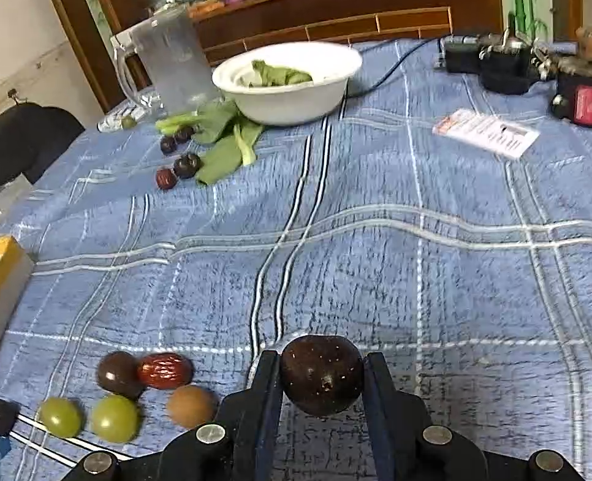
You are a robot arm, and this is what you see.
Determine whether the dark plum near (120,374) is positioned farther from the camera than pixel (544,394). Yep.
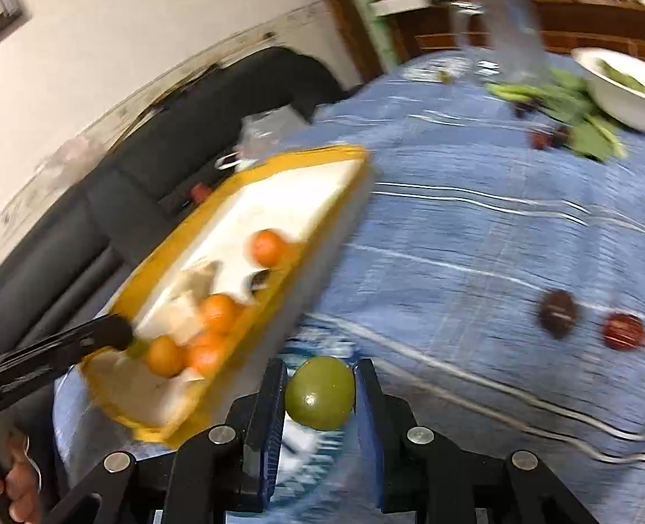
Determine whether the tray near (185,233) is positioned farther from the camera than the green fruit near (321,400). Yep.
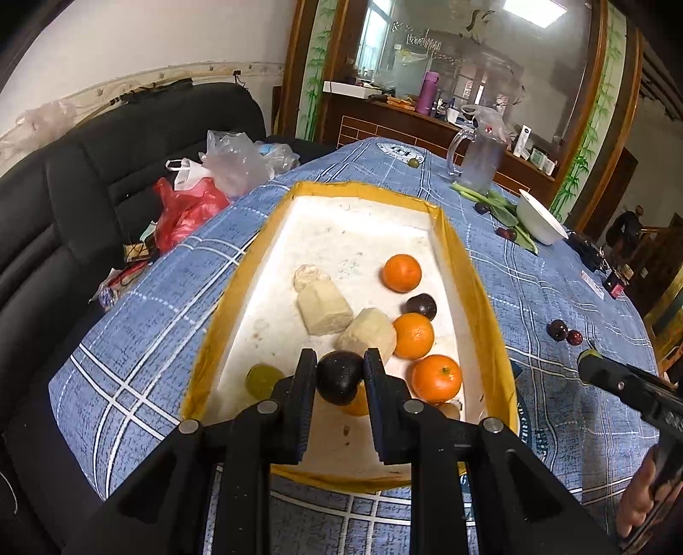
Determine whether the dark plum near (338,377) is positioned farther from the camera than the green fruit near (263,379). Nope.
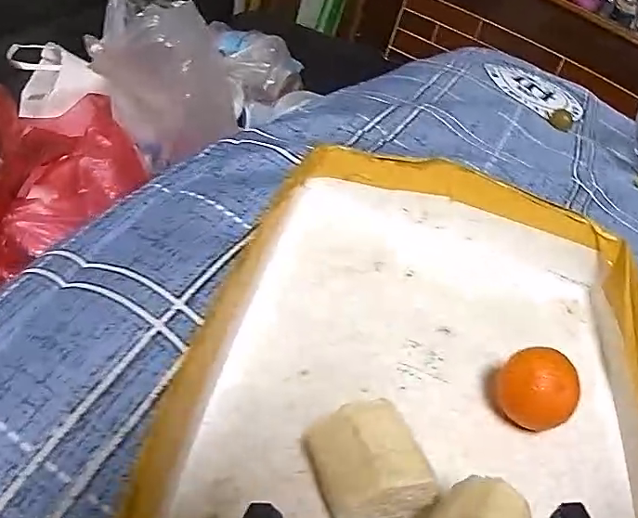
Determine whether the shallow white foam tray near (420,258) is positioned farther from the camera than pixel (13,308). Yep.
